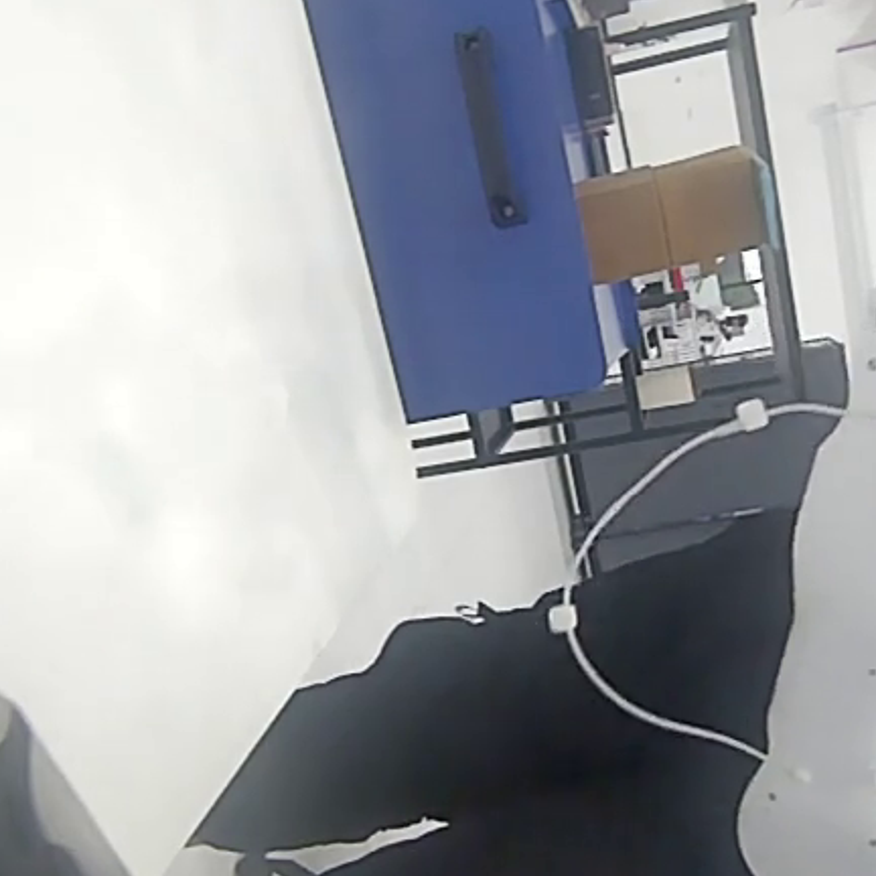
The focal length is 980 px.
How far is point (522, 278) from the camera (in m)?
0.725
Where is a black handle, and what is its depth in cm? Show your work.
Position in the image: (465, 41)
Opposite edges: (467, 31), (510, 229)
Size in the image = sqrt((510 - 467)^2 + (229 - 31)^2) = 203 px
True size ≈ 14.2 cm
Distance from the camera = focal length * true size / size in the image = 980 * 14.2 / 203 = 68.6 cm
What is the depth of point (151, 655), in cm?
36.0
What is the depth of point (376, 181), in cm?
70.4
